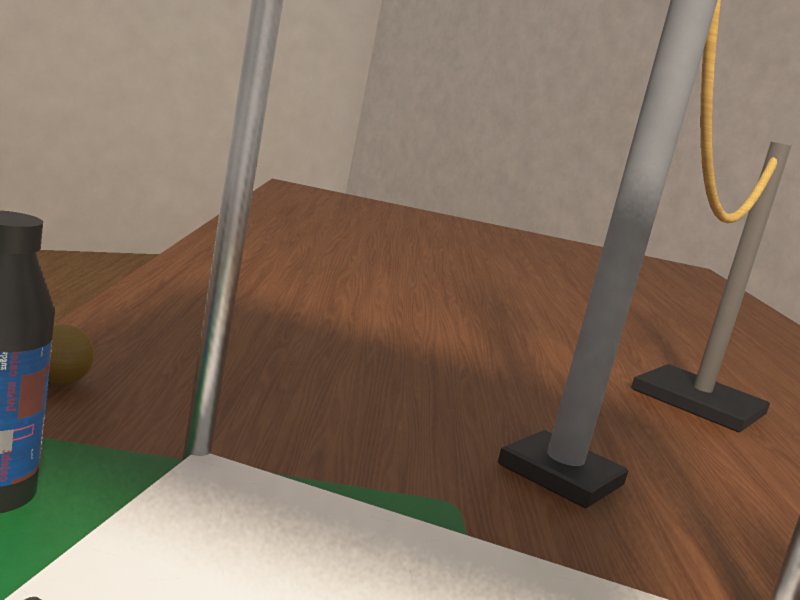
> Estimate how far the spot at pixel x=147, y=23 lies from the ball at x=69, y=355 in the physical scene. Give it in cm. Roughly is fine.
320
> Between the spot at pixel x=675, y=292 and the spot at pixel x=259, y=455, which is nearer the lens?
spot at pixel x=259, y=455
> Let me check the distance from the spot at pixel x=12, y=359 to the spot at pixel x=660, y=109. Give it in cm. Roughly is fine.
39
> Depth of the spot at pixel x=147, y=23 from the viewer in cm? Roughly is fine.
340
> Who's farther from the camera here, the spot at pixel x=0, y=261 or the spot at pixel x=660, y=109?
spot at pixel x=660, y=109
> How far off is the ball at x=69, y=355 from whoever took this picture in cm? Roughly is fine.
54
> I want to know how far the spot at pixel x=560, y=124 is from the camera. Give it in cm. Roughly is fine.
314
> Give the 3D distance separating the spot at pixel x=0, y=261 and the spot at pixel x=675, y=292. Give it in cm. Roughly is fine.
118
